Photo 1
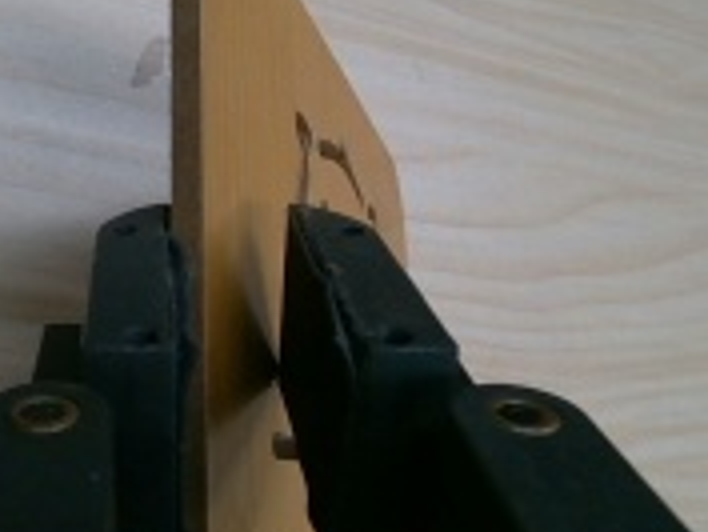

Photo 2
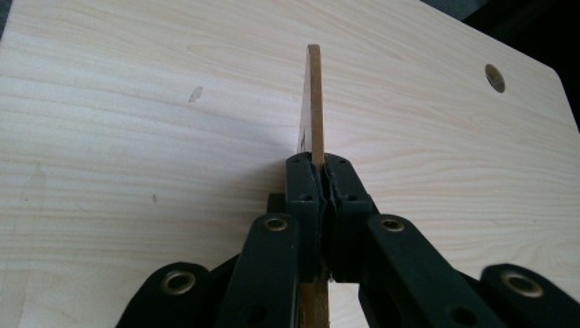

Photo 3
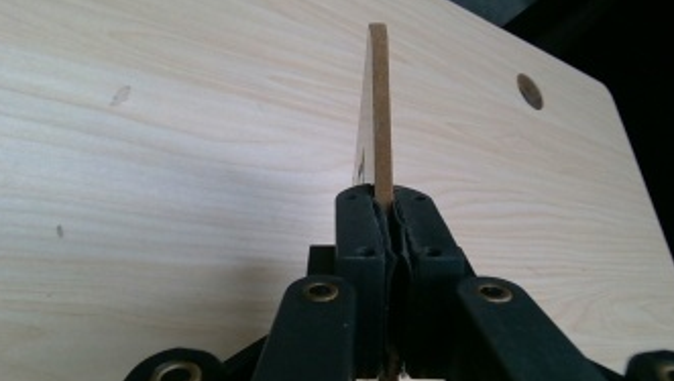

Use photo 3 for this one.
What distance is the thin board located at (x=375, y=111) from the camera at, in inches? 4.5 inches
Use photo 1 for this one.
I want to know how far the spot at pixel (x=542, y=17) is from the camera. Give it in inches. 11.6 inches
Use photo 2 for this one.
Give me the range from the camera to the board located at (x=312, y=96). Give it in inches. 4.5 inches
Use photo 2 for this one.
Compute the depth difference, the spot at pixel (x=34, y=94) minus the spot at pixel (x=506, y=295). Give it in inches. 4.7 inches
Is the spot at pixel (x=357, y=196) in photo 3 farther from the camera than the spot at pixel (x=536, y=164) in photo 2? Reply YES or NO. NO
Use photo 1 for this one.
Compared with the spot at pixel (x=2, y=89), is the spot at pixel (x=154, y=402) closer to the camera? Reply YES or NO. YES
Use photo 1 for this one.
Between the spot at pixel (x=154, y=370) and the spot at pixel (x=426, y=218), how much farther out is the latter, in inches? 6.7 inches
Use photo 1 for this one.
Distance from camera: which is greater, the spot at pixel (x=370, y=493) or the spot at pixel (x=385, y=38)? the spot at pixel (x=385, y=38)
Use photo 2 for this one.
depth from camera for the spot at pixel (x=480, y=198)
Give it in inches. 13.7 inches
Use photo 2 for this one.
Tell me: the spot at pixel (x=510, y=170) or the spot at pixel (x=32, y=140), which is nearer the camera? the spot at pixel (x=32, y=140)
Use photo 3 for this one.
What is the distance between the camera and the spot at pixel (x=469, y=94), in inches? 17.7 inches
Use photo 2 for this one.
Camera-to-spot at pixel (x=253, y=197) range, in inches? 8.6 inches
